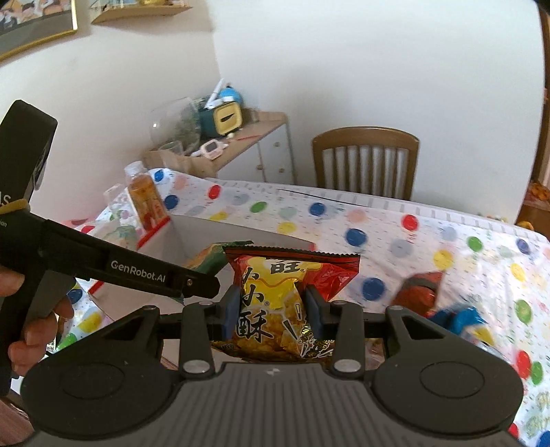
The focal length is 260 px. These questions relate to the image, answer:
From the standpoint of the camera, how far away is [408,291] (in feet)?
0.964

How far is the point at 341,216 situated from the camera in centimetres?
52.7

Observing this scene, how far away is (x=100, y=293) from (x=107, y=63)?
806 millimetres

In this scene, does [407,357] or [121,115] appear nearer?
[407,357]

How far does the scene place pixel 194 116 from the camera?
93.7cm

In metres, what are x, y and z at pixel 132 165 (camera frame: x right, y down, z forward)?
(-0.304, -0.140, 0.490)

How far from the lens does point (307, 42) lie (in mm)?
891

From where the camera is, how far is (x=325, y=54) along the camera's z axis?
899 millimetres

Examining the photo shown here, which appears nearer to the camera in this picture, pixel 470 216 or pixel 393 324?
pixel 393 324

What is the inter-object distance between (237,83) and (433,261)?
1202 millimetres

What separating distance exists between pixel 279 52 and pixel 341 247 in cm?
98.9

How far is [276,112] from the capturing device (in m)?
1.164

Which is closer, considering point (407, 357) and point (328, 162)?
point (407, 357)

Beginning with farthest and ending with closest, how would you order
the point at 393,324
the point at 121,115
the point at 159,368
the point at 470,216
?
1. the point at 121,115
2. the point at 470,216
3. the point at 393,324
4. the point at 159,368

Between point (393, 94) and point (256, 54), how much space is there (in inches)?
25.62

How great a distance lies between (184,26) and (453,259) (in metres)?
1.305

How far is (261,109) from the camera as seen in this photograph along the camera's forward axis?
3.928ft

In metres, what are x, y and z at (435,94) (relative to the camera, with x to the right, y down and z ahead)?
(0.666, -0.552, 0.789)

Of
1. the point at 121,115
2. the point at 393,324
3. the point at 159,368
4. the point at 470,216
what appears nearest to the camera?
the point at 159,368

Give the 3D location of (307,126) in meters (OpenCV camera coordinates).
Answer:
(0.169, -0.494, 1.151)

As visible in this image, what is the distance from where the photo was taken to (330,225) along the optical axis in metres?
0.512

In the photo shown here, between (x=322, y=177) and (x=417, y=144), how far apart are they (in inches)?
16.38

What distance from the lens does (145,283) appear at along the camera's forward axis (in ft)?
0.338
